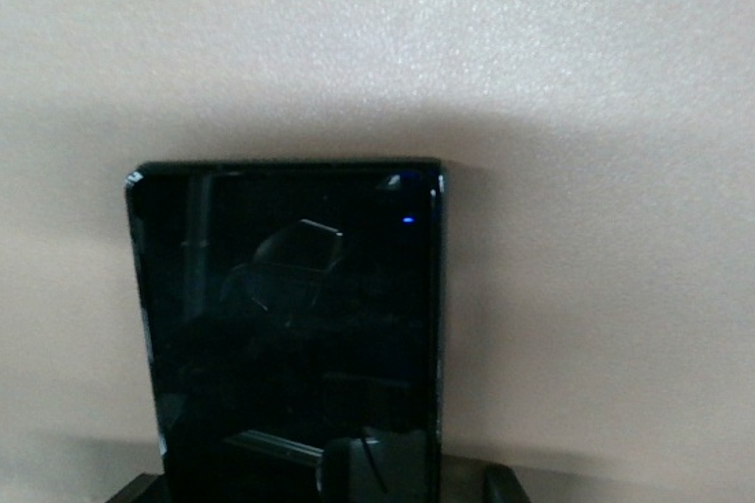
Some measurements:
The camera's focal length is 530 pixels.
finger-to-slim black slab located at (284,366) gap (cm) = 5.8
